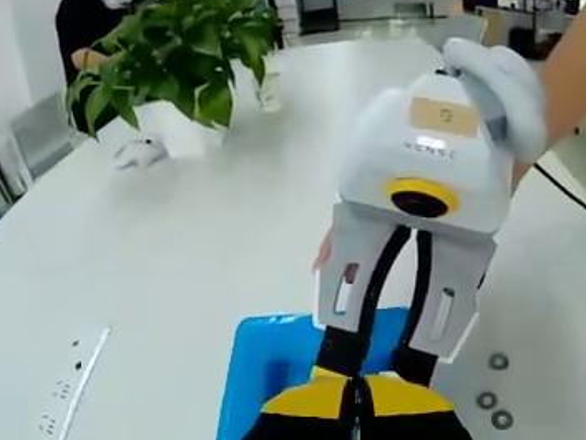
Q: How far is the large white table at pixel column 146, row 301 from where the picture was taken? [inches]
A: 13.8
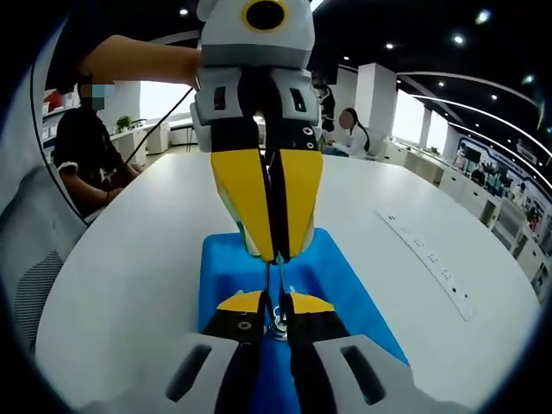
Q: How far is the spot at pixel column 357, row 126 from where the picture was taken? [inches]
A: 74.3
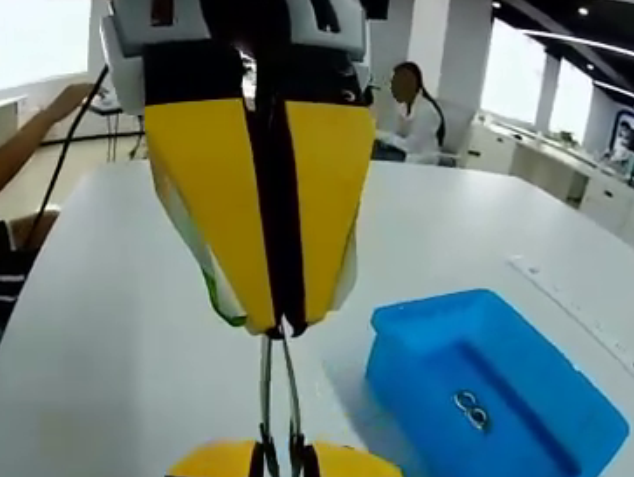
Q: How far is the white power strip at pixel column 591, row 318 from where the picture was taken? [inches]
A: 14.3
